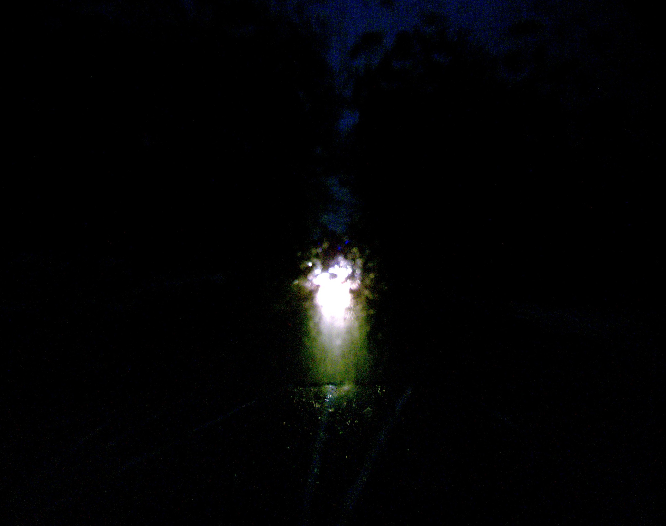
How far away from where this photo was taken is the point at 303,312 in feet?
27.6

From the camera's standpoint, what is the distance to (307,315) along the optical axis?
7.92 metres

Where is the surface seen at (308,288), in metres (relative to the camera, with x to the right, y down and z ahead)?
(-1.75, 1.58, 15.92)

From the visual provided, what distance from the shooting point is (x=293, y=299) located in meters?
11.0

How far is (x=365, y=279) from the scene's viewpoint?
23.6m

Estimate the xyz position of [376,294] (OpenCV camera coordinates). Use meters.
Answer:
(2.25, 1.58, 12.62)

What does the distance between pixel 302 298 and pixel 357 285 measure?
7.61 metres

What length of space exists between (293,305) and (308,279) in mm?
15622

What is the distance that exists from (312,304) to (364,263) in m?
62.3

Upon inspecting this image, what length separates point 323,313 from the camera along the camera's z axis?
805 centimetres

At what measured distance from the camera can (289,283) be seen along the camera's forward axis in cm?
1343

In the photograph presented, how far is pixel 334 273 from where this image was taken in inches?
755

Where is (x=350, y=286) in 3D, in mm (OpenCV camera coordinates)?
(1178, 1546, 17577)

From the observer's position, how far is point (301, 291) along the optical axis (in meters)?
13.9

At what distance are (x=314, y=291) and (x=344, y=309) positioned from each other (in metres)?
6.42

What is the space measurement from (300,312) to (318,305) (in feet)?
4.53

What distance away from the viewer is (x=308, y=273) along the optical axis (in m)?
27.3
